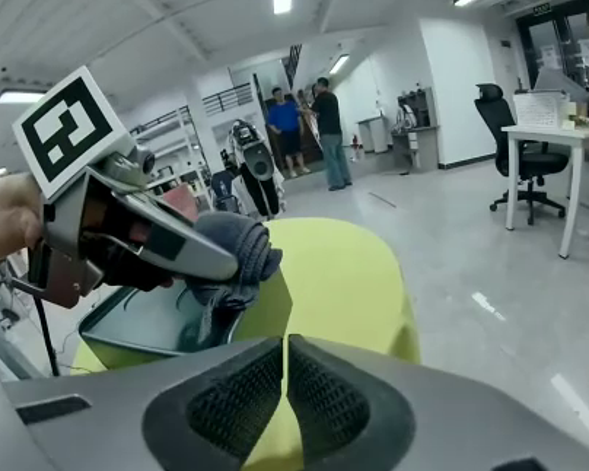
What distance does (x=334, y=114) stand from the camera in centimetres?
305.8

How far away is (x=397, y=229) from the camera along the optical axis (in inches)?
74.54

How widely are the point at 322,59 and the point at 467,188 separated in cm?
477.8

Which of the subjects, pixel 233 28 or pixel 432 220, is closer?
pixel 432 220

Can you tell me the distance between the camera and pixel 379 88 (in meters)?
4.030

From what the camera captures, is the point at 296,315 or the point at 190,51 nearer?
the point at 296,315

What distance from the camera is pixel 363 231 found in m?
0.449

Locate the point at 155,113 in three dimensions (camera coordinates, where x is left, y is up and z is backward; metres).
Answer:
(3.287, 2.898, -4.273)

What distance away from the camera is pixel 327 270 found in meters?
0.355

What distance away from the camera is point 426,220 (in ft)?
6.171

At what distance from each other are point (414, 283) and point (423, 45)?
361.9cm

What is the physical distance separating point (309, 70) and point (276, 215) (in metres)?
4.554

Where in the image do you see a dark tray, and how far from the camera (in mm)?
(155,312), 224 mm

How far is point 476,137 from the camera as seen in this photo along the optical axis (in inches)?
114.38

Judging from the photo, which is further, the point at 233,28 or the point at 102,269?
the point at 233,28

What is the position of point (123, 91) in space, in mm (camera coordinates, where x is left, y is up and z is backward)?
(3138, 2649, -2971)

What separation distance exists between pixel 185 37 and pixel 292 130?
2.245 meters

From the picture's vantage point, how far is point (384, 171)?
12.994 ft
